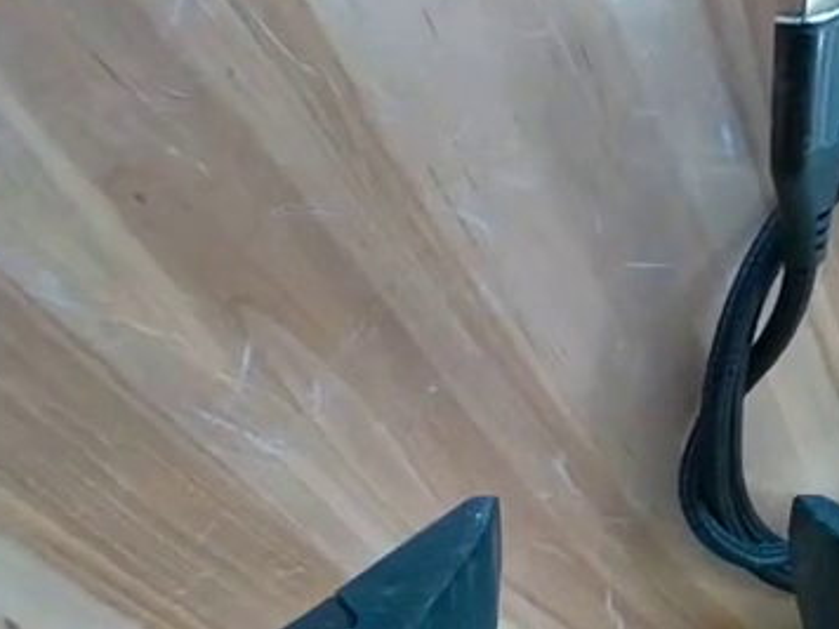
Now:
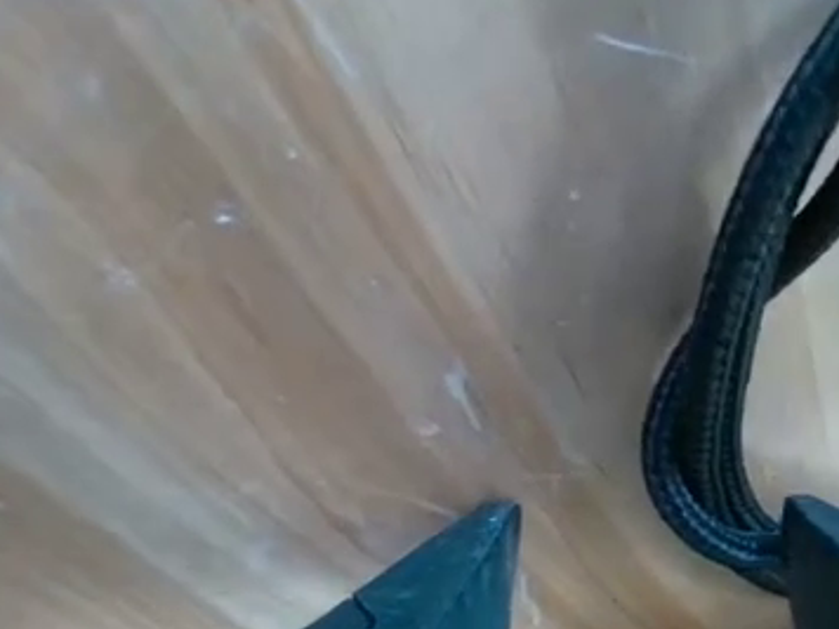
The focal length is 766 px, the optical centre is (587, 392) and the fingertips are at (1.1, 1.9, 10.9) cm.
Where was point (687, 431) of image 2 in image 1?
[707, 479]
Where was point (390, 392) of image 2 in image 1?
[521, 475]
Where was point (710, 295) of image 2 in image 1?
[707, 397]
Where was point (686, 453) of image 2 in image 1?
[709, 494]
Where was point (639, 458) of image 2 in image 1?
[679, 501]
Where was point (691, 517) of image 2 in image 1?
[718, 535]
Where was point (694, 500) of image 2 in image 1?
[718, 524]
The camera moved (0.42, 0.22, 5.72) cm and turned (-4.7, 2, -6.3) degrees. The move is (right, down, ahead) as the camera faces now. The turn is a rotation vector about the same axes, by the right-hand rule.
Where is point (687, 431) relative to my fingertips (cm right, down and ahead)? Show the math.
Match in image 1: (707, 479)
Lens distortion: small
Without the rotation = (707, 479) rotated by (4.7, -2, 6.3) degrees = (672, 427)
Shift in x = 672 − 687 = -15 px
Pixels from centre = 672 − 587 = 85 px
Depth = (focal length × move right − pixels from centre × move ahead) ÷ shift = (766 × 0.42 − 85 × 5.72) ÷ (-15) = (321.72 − 486.2) ÷ (-15) = -164.48 ÷ (-15) = 11.0 cm
Right of the camera = (x − centre x) × depth ÷ focal length = (687 − 587) × 11.0 ÷ 766 = 1.4 cm
Down from the camera = (y − centre y) × depth ÷ focal length = (431 − 392) × 11.0 ÷ 766 = 0.6 cm
From the fingertips = (right, down, depth) − fingertips = (1.4, 0.6, 11.0) − (1.1, 1.9, 10.9) = (0.3, -1.3, 0.1) cm
Would the fingertips close on that exact spot? maybe
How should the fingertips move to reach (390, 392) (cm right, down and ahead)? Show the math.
Match in image 1: (521, 475)
Lens distortion: small
Without the rotation = (521, 475) rotated by (4.7, -2, 6.3) degrees = (489, 403)
Shift in x = 489 − 390 = 99 px
Pixels from centre = 489 − 587 = -98 px
Depth = (focal length × move right − pixels from centre × move ahead) ÷ shift = (766 × 0.42 − (-98) × 5.72) ÷ 99 = (321.72 − (-560.56)) ÷ 99 = 882.28 ÷ 99 = 8.9 cm
Right of the camera = (x − centre x) × depth ÷ focal length = (390 − 587) × 8.9 ÷ 766 = -2.3 cm
Down from the camera = (y − centre y) × depth ÷ focal length = (392 − 392) × 8.9 ÷ 766 = 0.0 cm
From the fingertips = (right, down, depth) − fingertips = (-2.3, 0.0, 8.9) − (1.1, 1.9, 10.9) = (-3.4, -1.9, -2.0) cm
Would the fingertips close on that exact spot? no
